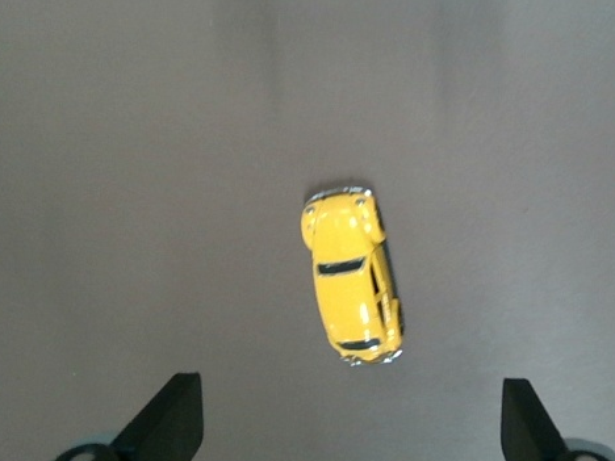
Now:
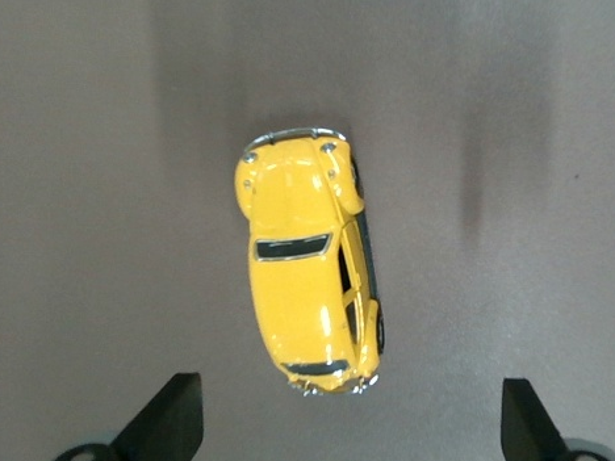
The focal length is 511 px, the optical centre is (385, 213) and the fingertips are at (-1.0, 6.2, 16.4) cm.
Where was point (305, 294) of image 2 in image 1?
[350, 296]
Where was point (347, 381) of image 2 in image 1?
[380, 354]
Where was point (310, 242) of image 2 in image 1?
[352, 263]
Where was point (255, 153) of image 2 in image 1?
[313, 206]
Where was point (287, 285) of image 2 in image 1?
[338, 291]
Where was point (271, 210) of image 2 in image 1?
[325, 243]
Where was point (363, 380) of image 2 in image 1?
[391, 353]
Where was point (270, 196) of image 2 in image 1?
[324, 234]
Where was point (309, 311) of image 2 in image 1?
[353, 308]
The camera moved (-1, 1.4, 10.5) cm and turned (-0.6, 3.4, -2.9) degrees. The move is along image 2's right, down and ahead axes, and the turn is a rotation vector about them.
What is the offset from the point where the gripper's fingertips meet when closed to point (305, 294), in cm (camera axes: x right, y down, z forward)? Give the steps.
In image 1: (350, 296)
Lens distortion: small, but the parallax is too slight for a reliable depth
Depth ≈ 18.8 cm
Right of the camera = (x - centre x) × depth / focal length = (305 - 385) × 18.8 / 511 = -2.9 cm
Down from the camera = (y - centre y) × depth / focal length = (294 - 213) × 18.8 / 511 = 3.0 cm
From the fingertips = (right, down, depth) - fingertips = (-2.9, 3.0, 18.8) - (-1.0, 6.2, 16.4) = (-1.9, -3.2, 2.4) cm
Is that point where the fingertips would close? no
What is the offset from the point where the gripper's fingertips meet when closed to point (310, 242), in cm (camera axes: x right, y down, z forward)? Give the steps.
In image 1: (352, 263)
Lens distortion: small, but the parallax is too slight for a reliable depth
Depth ≈ 18.7 cm
Right of the camera = (x - centre x) × depth / focal length = (310 - 385) × 18.7 / 511 = -2.7 cm
Down from the camera = (y - centre y) × depth / focal length = (242 - 213) × 18.7 / 511 = 1.1 cm
From the fingertips = (right, down, depth) - fingertips = (-2.7, 1.1, 18.7) - (-1.0, 6.2, 16.4) = (-1.7, -5.1, 2.3) cm
Is that point where the fingertips would close? no
